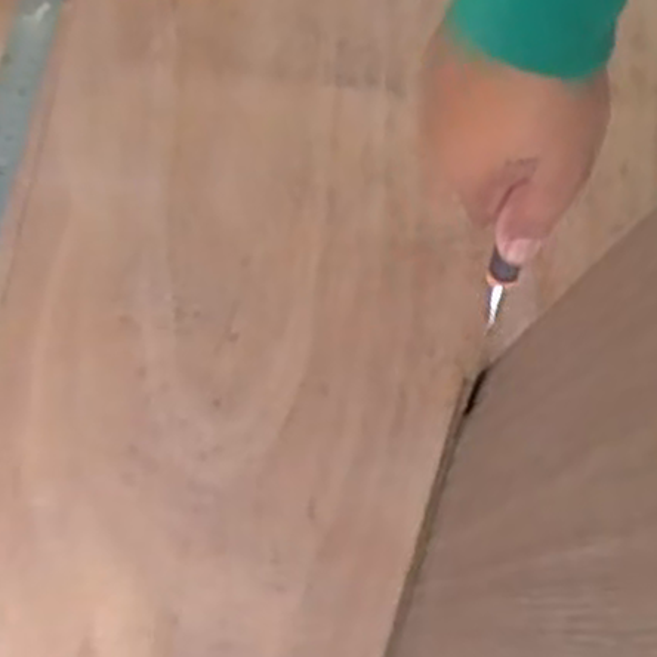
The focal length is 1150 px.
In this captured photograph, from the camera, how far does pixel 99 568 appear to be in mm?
587

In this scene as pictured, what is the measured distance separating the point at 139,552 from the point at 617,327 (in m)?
0.324

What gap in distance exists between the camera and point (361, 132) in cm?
66.0

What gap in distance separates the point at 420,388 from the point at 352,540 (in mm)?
86

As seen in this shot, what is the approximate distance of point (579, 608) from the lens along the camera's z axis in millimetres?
298

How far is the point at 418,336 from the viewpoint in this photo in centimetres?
63.2

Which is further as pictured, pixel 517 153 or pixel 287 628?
pixel 287 628

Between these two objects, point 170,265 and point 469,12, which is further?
point 170,265

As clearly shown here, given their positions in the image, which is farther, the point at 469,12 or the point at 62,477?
the point at 62,477

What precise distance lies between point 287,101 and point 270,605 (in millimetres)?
280

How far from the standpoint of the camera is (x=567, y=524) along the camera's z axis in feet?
1.097

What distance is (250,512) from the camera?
0.601m

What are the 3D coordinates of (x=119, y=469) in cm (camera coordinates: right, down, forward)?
(-10.9, 7.3, 60.3)

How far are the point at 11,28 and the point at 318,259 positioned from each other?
0.775 feet

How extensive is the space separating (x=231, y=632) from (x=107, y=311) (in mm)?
178

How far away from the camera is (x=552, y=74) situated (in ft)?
1.508

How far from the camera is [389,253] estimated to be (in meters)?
0.642

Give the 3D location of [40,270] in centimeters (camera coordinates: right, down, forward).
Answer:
(-15.9, -3.2, 62.5)

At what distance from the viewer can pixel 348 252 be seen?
64.2 cm

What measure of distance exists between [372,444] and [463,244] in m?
0.122

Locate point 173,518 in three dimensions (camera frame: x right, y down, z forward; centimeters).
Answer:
(-8.0, 9.6, 59.8)
